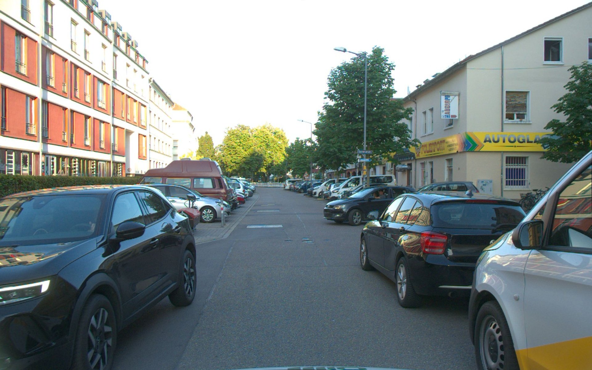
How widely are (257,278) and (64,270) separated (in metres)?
4.53

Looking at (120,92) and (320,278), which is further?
(120,92)

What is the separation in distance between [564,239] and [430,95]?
32941 millimetres

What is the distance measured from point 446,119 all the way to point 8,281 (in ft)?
100

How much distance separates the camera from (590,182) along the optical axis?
9.80 ft

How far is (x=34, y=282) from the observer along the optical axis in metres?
3.51

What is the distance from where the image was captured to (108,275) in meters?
4.01

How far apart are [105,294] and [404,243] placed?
3.38 m

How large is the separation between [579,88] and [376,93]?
10527 millimetres

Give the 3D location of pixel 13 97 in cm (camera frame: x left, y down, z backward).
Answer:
(1724, -481, -2985)

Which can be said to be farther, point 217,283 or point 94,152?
point 94,152

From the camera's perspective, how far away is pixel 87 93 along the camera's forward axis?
139 ft

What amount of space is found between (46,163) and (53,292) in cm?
3454

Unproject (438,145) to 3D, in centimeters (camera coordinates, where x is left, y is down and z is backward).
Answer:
(-893, -226, -3234)

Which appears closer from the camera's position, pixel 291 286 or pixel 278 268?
pixel 291 286

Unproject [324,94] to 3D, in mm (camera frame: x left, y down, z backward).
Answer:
(-1567, -5413, -32482)

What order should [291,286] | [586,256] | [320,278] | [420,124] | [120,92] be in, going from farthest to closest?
[120,92]
[420,124]
[320,278]
[291,286]
[586,256]

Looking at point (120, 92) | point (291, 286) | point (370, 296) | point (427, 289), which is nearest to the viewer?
point (427, 289)

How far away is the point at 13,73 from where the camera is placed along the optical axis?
29878 millimetres

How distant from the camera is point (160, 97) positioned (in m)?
71.6

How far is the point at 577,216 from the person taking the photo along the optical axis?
2968 mm

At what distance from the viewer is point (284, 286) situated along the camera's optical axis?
743 cm

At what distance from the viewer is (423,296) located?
19.3 ft
